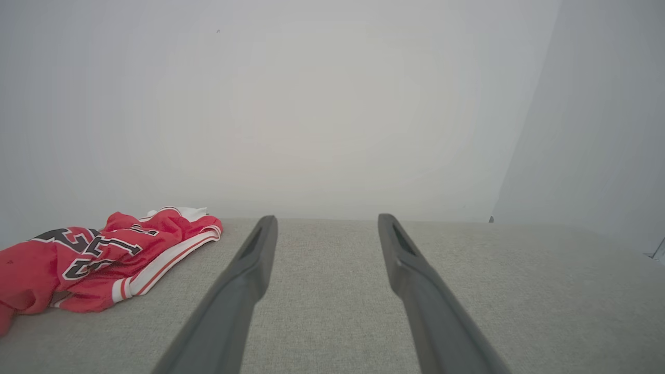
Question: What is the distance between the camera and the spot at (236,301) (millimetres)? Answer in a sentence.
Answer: Along the camera's viewing axis, the spot at (236,301) is 70 mm out.

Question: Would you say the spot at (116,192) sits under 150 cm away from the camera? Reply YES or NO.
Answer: YES

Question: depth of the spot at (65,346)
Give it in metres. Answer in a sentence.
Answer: Looking through the camera, the spot at (65,346) is about 0.230 m away.

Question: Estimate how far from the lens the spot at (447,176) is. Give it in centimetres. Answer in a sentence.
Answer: The spot at (447,176) appears at a camera distance of 70.9 cm.

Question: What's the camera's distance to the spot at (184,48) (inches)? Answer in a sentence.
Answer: The distance between the lens and the spot at (184,48) is 20.3 in.

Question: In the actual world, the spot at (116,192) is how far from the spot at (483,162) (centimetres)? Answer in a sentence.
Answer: The Euclidean distance from the spot at (116,192) to the spot at (483,162) measures 96.7 cm.

